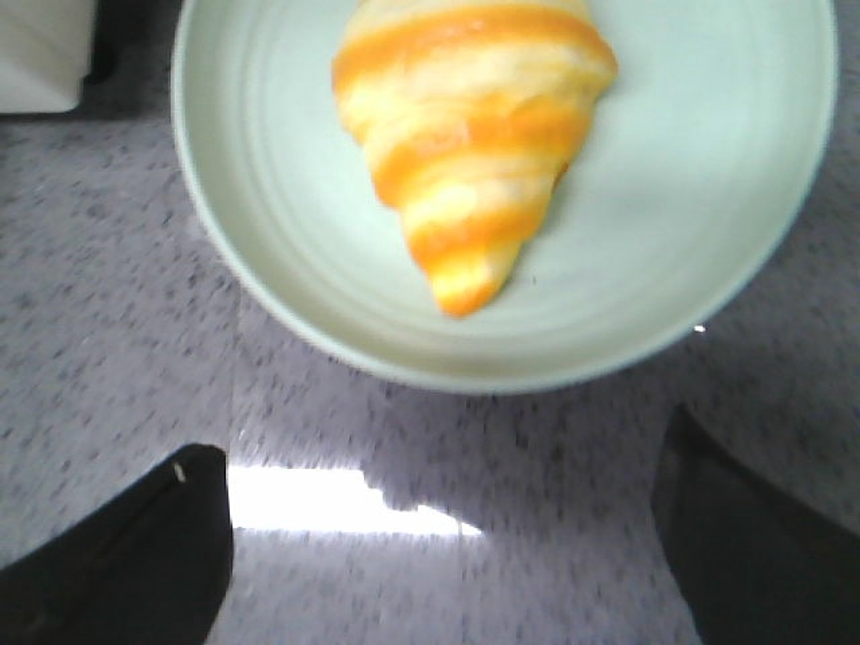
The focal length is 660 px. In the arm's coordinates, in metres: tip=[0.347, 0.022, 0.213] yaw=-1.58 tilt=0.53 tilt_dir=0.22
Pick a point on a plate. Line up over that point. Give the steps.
Plate: at (688, 182)
Going straight down, the gripper lands at: (482, 451)
Offset right in the picture ≈ 0.068 m
Offset up in the picture ≈ 0.083 m
Picture right, in the arm's axes = (cos(yaw), sin(yaw)) = (cos(-1.58), sin(-1.58)) = (-0.009, -1.000)
Picture up, in the arm's axes = (-sin(yaw), cos(yaw)) = (1.000, -0.009)
Move = offset right × picture right + offset up × picture up = 0.068 × (-0.009, -1.000) + 0.083 × (1.000, -0.009) = (0.082, -0.069) m
Target = tip + move = (0.347, 0.022) + (0.082, -0.069) = (0.429, -0.047) m
Distance to move = √(0.082² + (-0.069)²) = 0.107 m
Lined up before the move (within 0.02 m)? 0.107 ≥ 0.02, so no
